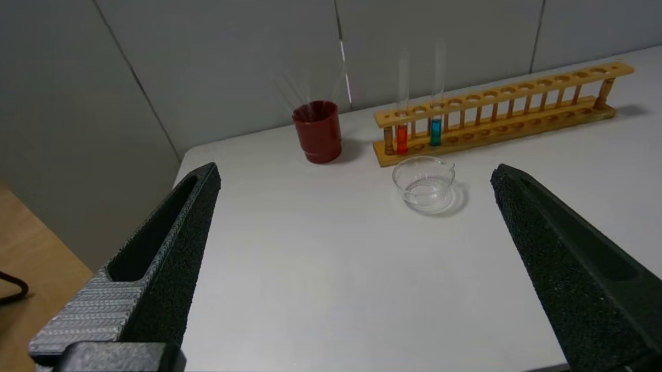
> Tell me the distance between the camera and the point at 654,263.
39cm
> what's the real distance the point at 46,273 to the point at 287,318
187cm
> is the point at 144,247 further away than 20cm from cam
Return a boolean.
False
